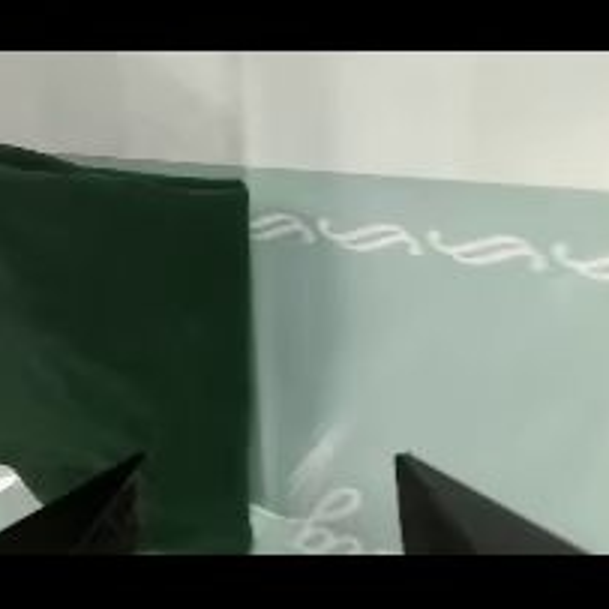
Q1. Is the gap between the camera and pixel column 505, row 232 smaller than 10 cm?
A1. no

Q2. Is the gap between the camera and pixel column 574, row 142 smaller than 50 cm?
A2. yes

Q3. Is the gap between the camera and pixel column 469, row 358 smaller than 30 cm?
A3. yes

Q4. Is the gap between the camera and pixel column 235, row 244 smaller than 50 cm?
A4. yes

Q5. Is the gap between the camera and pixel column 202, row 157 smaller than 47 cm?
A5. yes

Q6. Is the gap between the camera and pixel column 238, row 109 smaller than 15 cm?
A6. no

